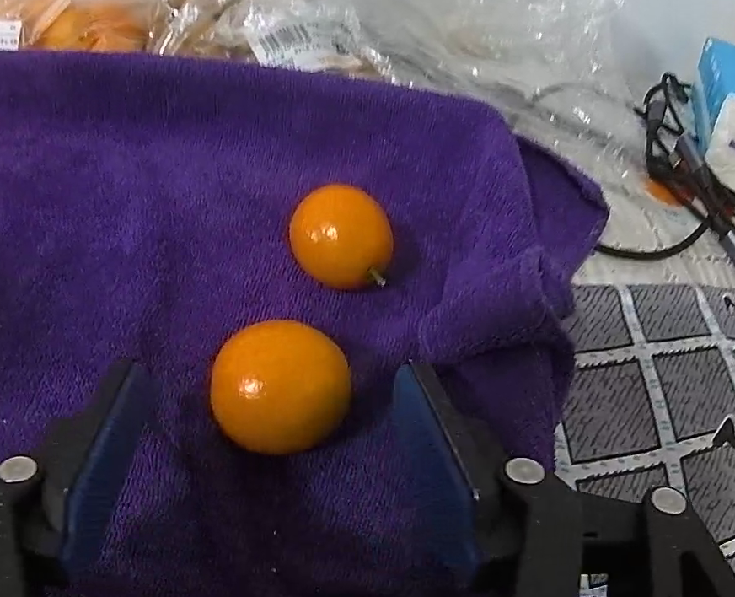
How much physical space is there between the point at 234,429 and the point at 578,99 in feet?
0.82

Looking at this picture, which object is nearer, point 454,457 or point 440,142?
point 454,457

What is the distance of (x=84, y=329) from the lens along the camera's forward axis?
14.0cm

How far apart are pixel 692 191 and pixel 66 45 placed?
1.122 ft

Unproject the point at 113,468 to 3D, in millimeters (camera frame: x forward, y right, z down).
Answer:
(82, -44, 32)

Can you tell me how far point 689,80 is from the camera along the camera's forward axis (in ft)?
1.16

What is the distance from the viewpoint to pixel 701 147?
0.891ft

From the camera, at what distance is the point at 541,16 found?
25.1 cm

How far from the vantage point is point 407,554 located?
11.9 centimetres

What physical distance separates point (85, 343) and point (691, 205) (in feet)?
0.94

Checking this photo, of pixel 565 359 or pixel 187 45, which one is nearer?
pixel 565 359

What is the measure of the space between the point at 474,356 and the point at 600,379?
0.06 meters

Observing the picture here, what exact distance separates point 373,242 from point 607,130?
0.591 ft

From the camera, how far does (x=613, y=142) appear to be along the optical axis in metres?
0.25

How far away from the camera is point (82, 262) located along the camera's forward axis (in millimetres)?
155

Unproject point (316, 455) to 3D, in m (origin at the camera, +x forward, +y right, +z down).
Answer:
(0.132, -0.012, 0.041)

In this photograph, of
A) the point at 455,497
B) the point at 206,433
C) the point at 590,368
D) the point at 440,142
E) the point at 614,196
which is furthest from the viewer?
the point at 614,196

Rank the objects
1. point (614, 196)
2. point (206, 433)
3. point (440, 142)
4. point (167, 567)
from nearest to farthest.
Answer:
point (167, 567)
point (206, 433)
point (440, 142)
point (614, 196)

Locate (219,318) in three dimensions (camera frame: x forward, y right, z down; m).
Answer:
(0.152, -0.044, 0.006)

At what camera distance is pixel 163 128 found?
197mm

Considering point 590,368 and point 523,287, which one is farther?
point 590,368

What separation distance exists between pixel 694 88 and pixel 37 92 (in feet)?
1.49

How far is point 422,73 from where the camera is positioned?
0.22m
